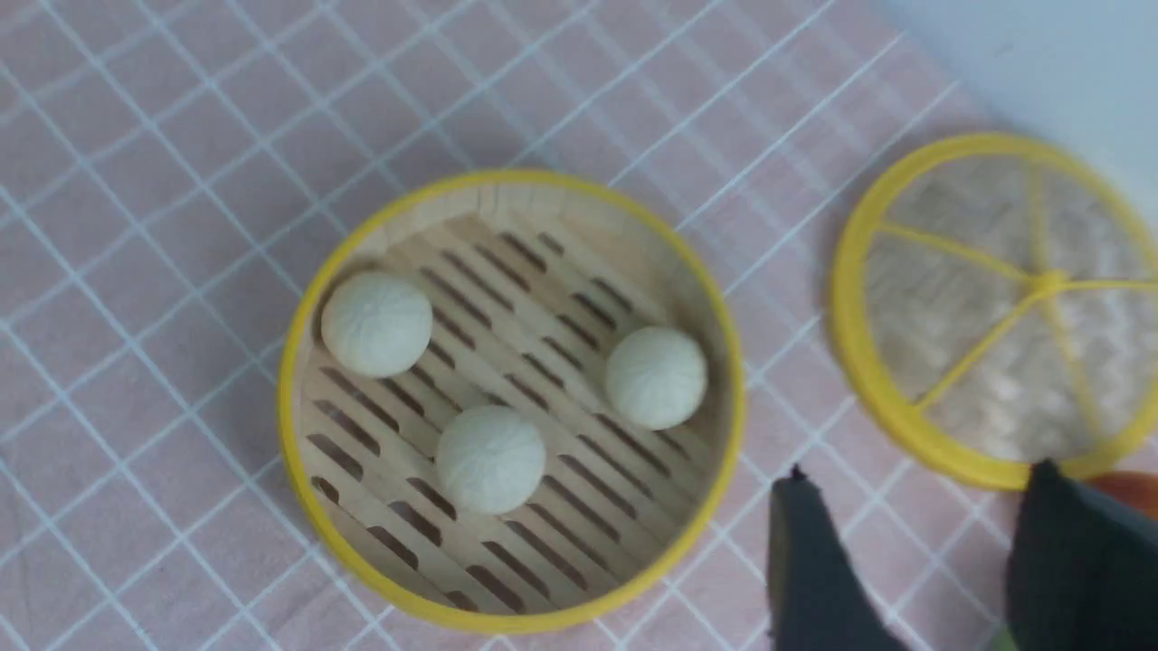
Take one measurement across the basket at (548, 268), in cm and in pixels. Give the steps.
Physical size ~ 21.2 cm
Edges: (280, 401), (742, 401)
Size in the image = 742 - 280 = 462 px
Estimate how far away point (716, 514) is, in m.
0.44
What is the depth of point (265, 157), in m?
0.46
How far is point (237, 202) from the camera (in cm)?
45.2
